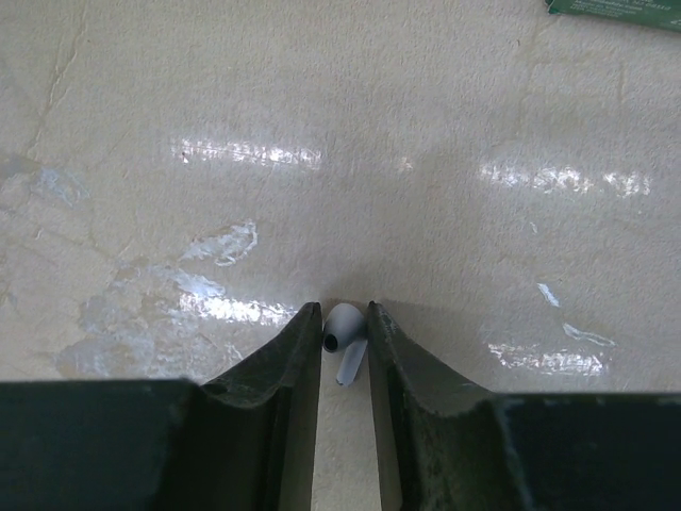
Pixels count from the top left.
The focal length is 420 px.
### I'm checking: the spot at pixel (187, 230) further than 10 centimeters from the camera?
yes

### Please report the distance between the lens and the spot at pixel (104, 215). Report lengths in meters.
0.17 meters.

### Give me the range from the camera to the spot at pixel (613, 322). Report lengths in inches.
About 5 inches from the camera.

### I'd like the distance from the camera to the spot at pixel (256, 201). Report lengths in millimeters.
154 millimeters.

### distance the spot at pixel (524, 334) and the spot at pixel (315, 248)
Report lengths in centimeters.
Roughly 8 centimeters in a straight line.

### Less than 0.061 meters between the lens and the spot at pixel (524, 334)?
no

